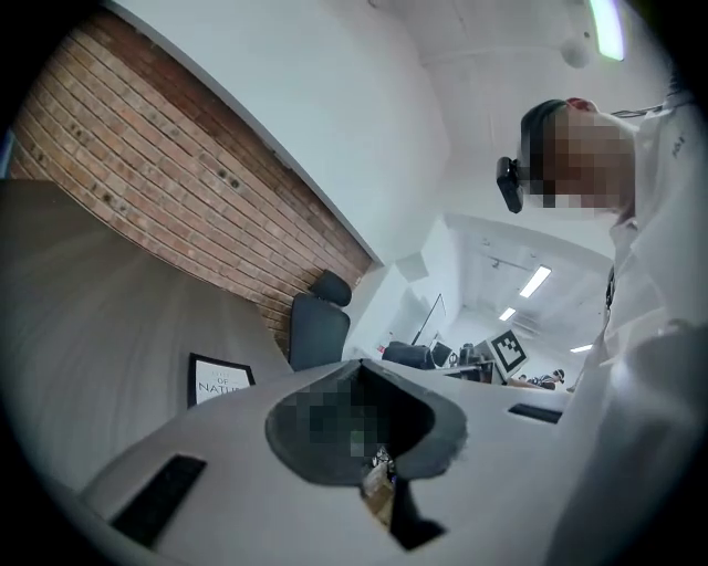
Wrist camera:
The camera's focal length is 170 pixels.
Point (211, 341) appears at a camera distance of 0.4 m.
For point (401, 253) versus point (254, 380), the deeper object is point (401, 253).
Straight-line distance, point (254, 380) to point (498, 219): 1.7 m.
The direct distance between point (211, 341) and point (401, 253) works out to 1.2 m.
